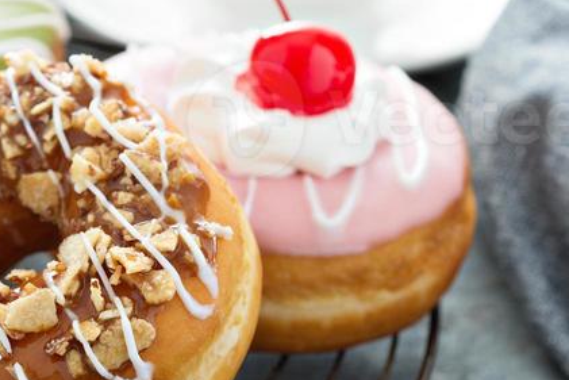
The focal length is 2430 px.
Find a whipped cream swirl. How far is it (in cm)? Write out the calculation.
Location: (270, 127)
Edge pixels: (127, 54), (376, 144)
Size in pixels = sqrt((376 - 127)^2 + (144 - 54)^2) = 265 px
True size ≈ 6.0 cm
Distance = focal length * true size / size in pixels = 2430 * 6.0 / 265 = 55.0 cm
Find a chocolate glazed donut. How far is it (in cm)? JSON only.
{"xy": [2, 326], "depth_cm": 50.3}
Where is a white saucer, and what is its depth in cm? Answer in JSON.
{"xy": [179, 4], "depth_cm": 68.6}
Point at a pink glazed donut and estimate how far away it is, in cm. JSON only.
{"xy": [322, 176], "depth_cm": 54.7}
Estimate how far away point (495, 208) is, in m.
0.596
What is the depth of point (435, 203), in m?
0.554
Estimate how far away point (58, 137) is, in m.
0.533
